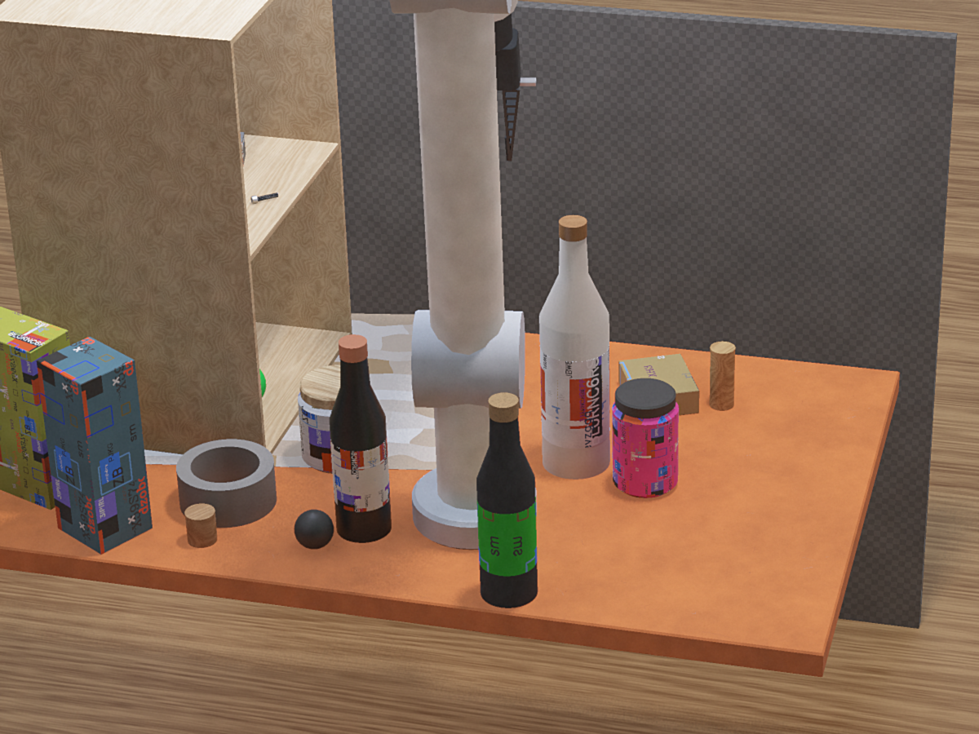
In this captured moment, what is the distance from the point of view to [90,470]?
2812 millimetres

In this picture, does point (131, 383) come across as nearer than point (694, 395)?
Yes

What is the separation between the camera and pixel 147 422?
3.031 m

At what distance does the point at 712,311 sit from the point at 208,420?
860 mm

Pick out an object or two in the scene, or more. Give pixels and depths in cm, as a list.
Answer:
- bottle (507, 512): 269.9 cm
- cylinder (201, 525): 285.7 cm

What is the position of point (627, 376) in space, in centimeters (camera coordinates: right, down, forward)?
(16.1, 1.1, 310.5)

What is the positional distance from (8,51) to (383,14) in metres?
0.769

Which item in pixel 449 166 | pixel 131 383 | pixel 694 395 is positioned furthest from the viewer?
pixel 694 395

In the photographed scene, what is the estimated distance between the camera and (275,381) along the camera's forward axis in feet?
10.391

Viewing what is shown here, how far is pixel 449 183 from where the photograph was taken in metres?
2.652

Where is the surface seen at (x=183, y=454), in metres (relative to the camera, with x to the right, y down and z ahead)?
(-0.348, 0.100, 3.040)

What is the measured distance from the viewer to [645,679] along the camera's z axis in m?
3.667

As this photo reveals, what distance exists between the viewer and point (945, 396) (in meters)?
4.309

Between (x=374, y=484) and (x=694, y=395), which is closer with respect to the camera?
(x=374, y=484)

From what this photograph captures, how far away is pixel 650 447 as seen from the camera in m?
2.894

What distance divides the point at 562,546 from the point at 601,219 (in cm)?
81.6

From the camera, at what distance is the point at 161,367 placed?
2.989 metres

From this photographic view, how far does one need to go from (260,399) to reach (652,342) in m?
0.820
